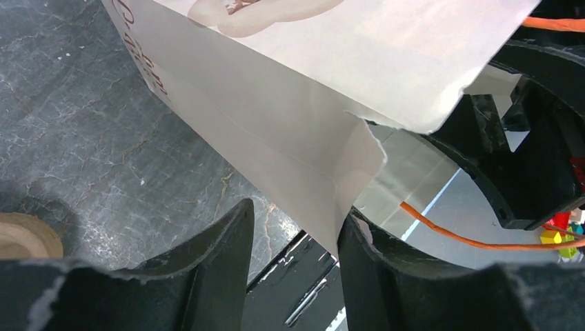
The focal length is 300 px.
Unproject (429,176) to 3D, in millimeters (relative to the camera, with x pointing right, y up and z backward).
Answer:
(214, -16, -482)

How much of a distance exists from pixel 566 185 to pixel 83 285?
200 mm

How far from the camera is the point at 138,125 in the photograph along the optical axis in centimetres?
29.4

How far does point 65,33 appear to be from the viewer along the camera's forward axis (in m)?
0.27

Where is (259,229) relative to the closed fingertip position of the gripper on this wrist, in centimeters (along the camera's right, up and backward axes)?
(-4.3, -5.6, -19.9)

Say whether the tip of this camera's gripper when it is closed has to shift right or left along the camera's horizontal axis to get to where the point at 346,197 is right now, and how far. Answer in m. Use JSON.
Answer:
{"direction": "right", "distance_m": 0.020}

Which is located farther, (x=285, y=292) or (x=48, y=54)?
(x=285, y=292)

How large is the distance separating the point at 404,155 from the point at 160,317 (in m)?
0.45

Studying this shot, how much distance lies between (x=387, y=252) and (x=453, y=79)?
0.05 metres

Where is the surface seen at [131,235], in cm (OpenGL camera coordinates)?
(-16.1, -6.7, -28.7)

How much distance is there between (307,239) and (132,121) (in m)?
0.24

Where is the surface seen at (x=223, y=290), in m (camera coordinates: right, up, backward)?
(-0.021, -0.035, -0.084)

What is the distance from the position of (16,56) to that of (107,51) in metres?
0.07

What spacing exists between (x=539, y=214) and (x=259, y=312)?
0.943 ft

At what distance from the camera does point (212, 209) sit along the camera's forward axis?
32.4 cm

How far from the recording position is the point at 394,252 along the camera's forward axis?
8.2 centimetres

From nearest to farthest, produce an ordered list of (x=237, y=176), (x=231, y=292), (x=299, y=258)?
(x=231, y=292), (x=237, y=176), (x=299, y=258)

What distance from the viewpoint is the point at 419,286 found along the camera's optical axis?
0.154 ft

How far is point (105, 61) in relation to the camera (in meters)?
0.28

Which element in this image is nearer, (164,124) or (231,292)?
(231,292)

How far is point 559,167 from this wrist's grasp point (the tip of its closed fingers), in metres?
0.14

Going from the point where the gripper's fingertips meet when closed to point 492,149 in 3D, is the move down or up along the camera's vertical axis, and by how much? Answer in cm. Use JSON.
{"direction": "up", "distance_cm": 3.0}

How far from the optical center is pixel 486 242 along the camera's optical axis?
0.55 m

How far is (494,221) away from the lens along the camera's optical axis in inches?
22.17

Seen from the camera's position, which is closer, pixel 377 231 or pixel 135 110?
pixel 377 231

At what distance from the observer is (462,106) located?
0.22 meters

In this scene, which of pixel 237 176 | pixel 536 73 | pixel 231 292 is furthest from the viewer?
pixel 237 176
